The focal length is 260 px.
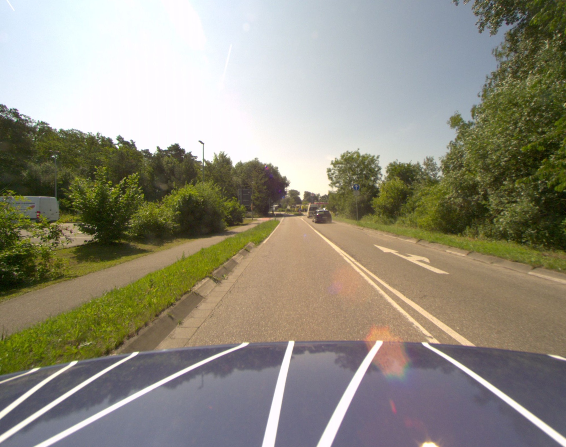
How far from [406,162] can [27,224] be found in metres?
40.6

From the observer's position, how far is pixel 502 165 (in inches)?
384

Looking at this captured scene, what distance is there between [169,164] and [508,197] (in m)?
63.3

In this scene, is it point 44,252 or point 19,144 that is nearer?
point 44,252

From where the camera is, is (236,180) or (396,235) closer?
(396,235)

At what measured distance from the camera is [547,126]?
30.6ft

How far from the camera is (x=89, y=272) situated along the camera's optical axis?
8.59 meters

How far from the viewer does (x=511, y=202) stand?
9179 mm

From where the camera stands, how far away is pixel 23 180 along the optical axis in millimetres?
44029

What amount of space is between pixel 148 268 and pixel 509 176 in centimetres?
1520

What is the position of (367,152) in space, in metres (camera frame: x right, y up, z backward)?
(12.99, 10.79, -38.68)

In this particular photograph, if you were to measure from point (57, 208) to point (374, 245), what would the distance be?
27.5 metres

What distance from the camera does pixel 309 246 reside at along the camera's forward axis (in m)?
11.2

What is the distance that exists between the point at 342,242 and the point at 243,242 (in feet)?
15.1

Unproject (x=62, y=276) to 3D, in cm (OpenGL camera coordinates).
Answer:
(-631, -151, -779)

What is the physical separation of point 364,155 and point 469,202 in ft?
83.6

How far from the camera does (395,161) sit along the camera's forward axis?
38.2 meters

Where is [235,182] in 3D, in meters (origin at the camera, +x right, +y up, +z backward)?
(-12.01, 10.36, -66.24)

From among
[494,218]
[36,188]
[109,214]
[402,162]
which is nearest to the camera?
[494,218]

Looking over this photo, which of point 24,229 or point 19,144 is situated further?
point 19,144

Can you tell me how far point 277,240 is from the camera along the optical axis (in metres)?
13.9

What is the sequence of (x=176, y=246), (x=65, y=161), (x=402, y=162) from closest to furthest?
(x=176, y=246)
(x=402, y=162)
(x=65, y=161)

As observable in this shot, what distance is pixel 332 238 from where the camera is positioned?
13.7 meters
